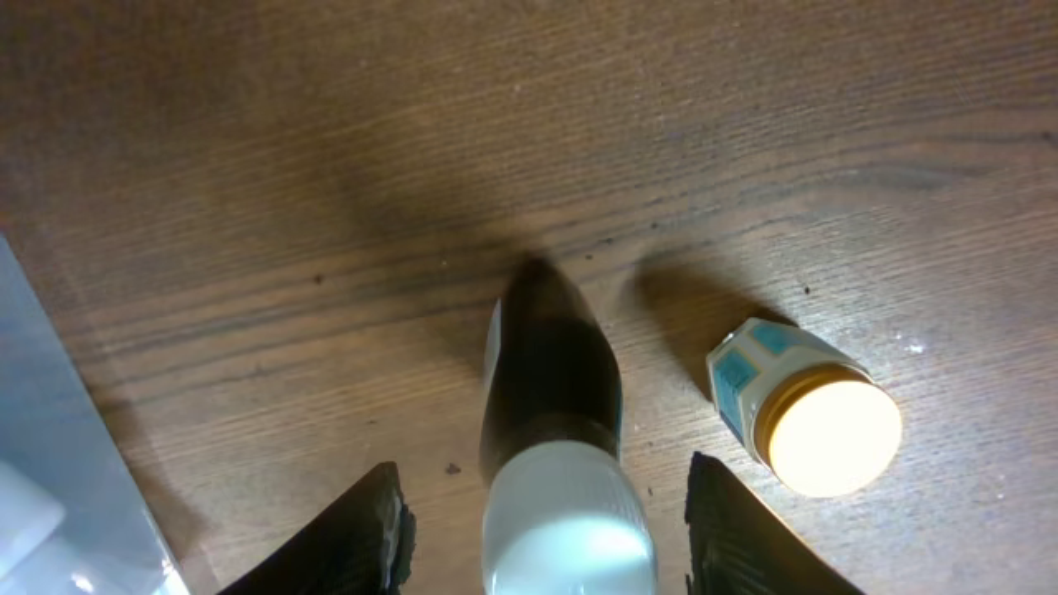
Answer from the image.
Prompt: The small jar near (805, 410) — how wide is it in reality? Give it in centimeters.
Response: 4.0cm

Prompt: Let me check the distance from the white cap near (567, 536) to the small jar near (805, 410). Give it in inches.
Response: 3.9in

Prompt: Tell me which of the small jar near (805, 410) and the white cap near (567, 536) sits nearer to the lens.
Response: The white cap

